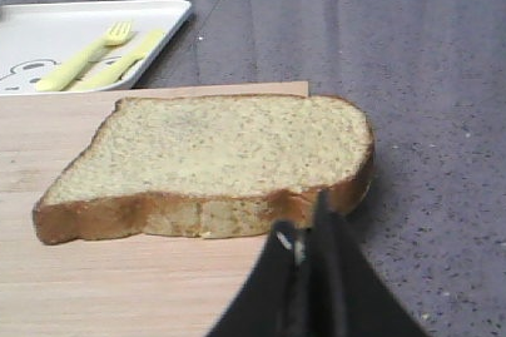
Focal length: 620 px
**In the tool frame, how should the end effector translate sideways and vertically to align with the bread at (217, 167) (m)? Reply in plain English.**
To line the gripper up with the bread at (217, 167) in its own frame, it should move 0.040 m left and 0.056 m down.

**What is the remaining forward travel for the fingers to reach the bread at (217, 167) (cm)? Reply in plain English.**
The axial distance from the jaws to the bread at (217, 167) is 15.0 cm.

